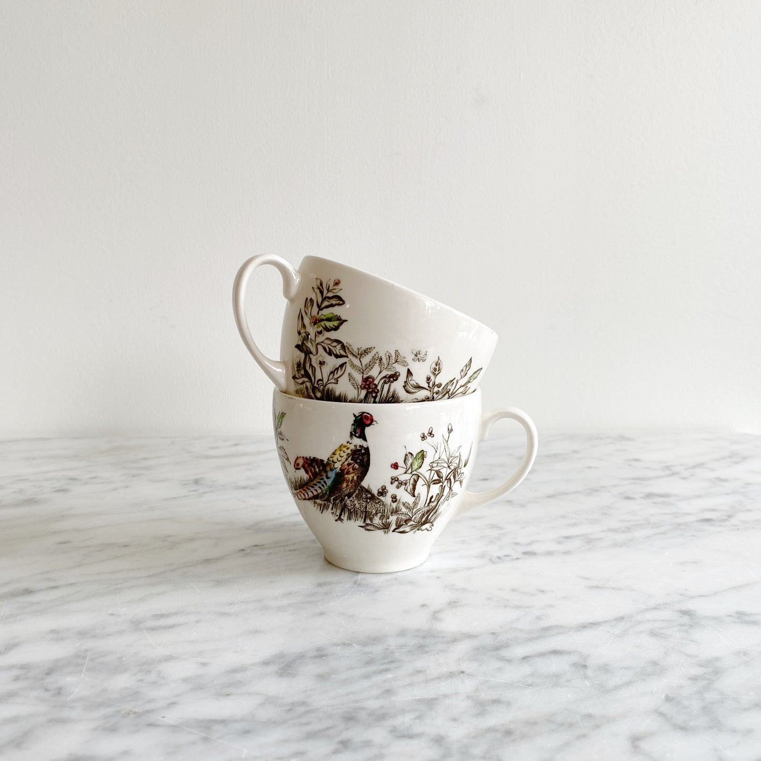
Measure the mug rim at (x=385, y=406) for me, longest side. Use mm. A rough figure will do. Roughly 84 mm at its longest.
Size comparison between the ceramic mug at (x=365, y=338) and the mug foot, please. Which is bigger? The ceramic mug is physically larger.
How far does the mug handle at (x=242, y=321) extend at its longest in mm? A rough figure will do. It's 58 mm long.
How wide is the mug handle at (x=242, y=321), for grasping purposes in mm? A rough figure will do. Roughly 25 mm.
